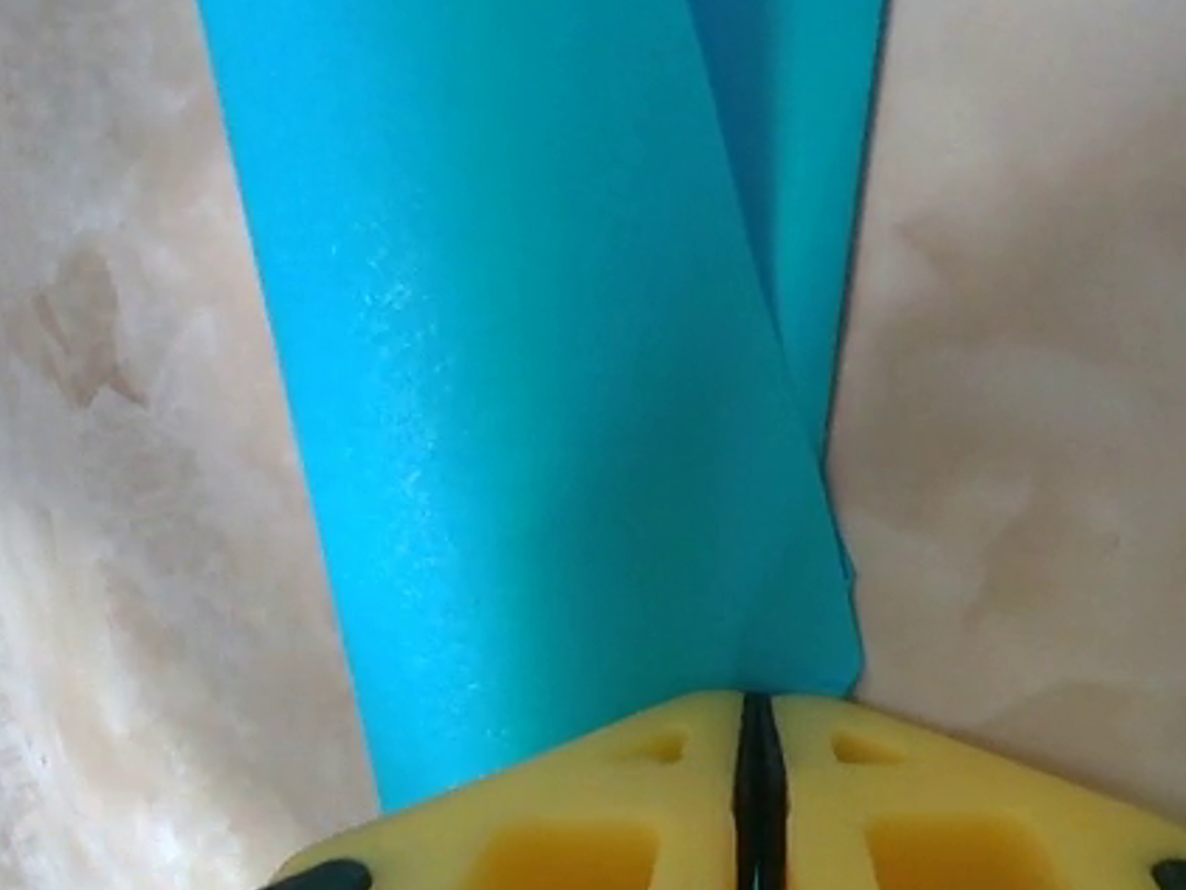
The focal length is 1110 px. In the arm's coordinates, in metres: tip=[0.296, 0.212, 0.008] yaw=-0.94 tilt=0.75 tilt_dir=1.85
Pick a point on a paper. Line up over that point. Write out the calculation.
Paper: at (508, 283)
Spot straight below the gripper: (776, 737)
Error right in the image ≈ -0.007 m
Error up in the image ≈ 0.042 m
Image right, in the arm's axes = (cos(yaw), sin(yaw)) = (cos(-0.94), sin(-0.94)) = (0.590, -0.808)
Image up, in the arm's axes = (-sin(yaw), cos(yaw)) = (0.808, 0.590)
Move = error right × image right + error up × image up = -0.007 × (0.590, -0.808) + 0.042 × (0.808, 0.590) = (0.030, 0.030) m
New position = tip + move = (0.296, 0.212) + (0.030, 0.030) = (0.326, 0.242) m
Distance to move = √(0.030² + 0.030²) = 0.042 m
Lined up to begin with (within 0.02 m)? 0.042 ≥ 0.02, so no
